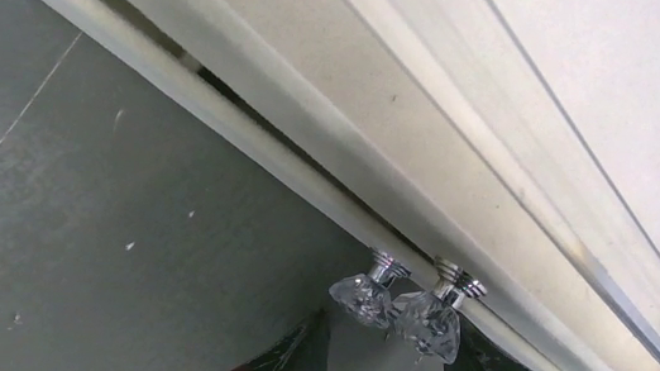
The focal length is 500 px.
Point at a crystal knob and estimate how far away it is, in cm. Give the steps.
Location: (364, 296)
Opposite edges: (352, 316), (397, 262)
Size in pixels = √((397 − 352)² + (316 − 262)²) = 70 px
True size ≈ 1.9 cm
Distance = focal length × true size / size in pixels = 500 × 1.9 / 70 = 13.6 cm
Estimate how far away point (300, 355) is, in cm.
10.6
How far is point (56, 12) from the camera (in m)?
0.11
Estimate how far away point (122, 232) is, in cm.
12.1
